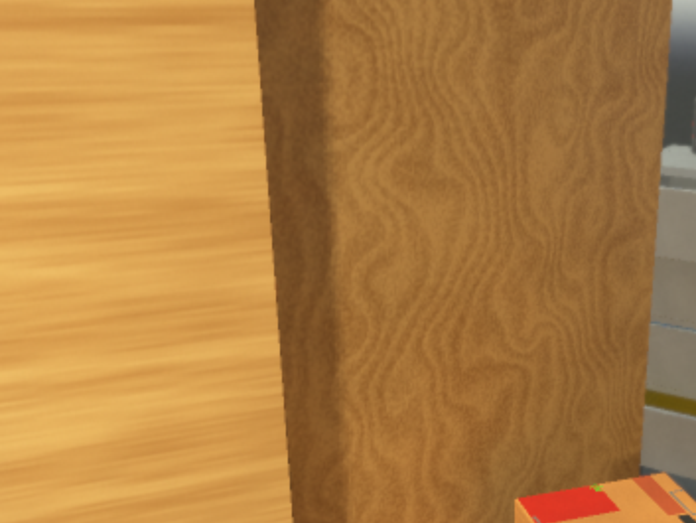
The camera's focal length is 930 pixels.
Tell me the distance between the camera and point column 312, row 129. -> Depth: 29.4 centimetres.
Would you say point column 568, row 176 lies more than 20 centimetres from where the camera is? Return a boolean. -> True
Point column 312, row 129 to point column 503, row 486, how far? -> Best guess: 18.8 centimetres.
what is distance of point column 635, row 170 to the camera -> About 41.8 centimetres.
i need the depth for point column 551, row 293 -> Point column 551, row 293 sits about 39.2 centimetres away.
